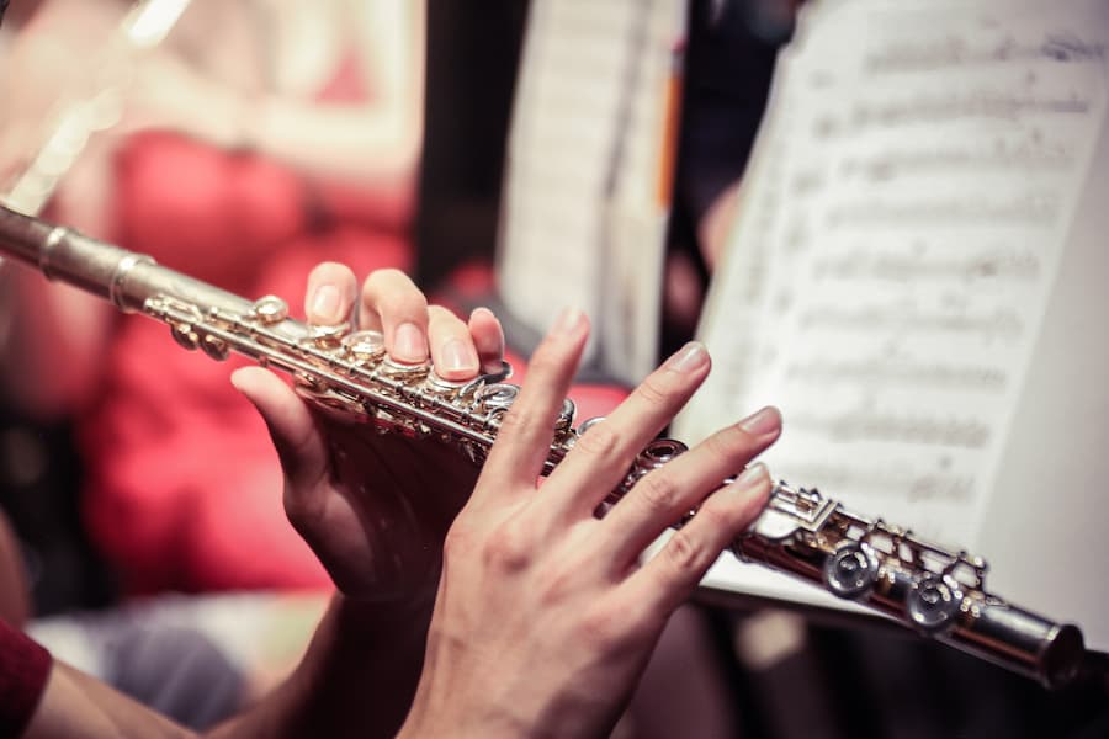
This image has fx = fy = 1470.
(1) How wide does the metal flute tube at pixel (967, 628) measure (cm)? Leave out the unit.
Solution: 2.2
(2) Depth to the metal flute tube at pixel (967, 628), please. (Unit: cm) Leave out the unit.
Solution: 62.6
